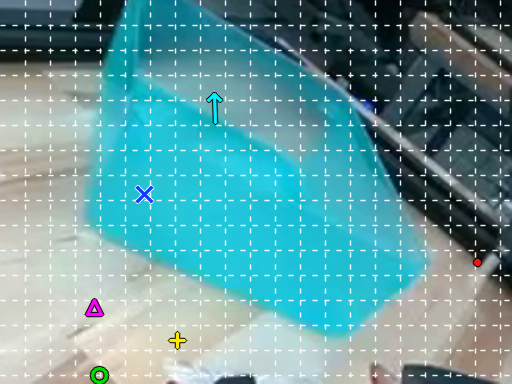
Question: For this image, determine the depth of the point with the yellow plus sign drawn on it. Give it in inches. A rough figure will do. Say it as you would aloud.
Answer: fifteen inches

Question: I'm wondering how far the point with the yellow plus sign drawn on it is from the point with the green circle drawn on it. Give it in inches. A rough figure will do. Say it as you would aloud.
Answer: two inches

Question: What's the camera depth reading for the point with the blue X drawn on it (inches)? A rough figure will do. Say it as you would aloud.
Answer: sixteen inches

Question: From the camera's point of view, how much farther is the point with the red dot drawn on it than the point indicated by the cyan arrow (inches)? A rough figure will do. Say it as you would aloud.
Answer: five inches

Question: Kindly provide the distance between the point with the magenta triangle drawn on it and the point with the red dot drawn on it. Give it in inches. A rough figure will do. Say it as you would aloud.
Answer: nineteen inches

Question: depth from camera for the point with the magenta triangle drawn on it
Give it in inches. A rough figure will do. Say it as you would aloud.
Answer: fourteen inches

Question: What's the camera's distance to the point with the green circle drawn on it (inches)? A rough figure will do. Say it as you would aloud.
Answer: thirteen inches

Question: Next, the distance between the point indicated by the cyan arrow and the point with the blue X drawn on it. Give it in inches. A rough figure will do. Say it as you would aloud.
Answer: nine inches

